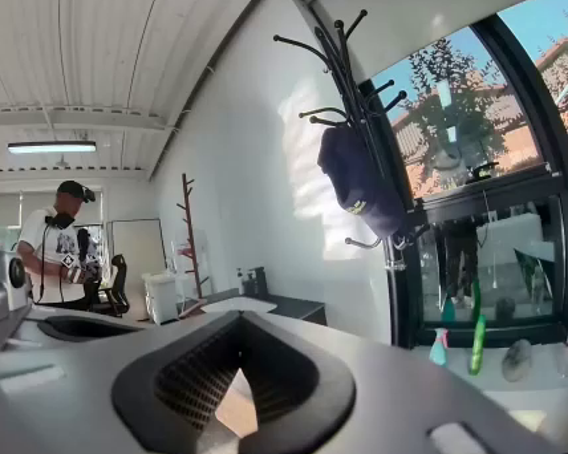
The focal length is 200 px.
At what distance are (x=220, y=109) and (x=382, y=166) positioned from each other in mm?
1468

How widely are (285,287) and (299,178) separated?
0.568 metres

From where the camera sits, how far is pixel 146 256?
10.111 feet

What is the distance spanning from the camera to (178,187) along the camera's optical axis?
231.9 cm

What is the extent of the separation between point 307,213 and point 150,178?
3.889 meters

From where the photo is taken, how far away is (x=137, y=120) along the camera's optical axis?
73.94 inches

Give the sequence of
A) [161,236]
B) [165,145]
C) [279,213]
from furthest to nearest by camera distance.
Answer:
[161,236] → [165,145] → [279,213]

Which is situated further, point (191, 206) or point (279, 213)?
point (191, 206)

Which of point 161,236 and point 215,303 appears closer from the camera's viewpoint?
point 215,303

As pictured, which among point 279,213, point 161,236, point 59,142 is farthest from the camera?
point 161,236

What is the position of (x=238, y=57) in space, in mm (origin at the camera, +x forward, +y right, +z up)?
(1201, -290, 1286)

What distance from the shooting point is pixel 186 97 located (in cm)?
170.4

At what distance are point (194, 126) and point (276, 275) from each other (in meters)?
1.768

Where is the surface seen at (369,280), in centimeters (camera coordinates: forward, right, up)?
(74.8, 32.6, -20.2)

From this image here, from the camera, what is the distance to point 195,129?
1.807 m

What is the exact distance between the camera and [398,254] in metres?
0.453

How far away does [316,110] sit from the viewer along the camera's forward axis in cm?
58.2

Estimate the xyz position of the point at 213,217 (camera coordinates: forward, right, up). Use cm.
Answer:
(162.1, -59.9, 8.2)

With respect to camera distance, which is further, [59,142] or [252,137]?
[59,142]

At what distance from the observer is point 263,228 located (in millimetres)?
1161

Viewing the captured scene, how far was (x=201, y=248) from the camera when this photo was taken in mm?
1820

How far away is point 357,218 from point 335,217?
0.098 m

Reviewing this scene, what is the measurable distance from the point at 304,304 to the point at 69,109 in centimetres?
306.3
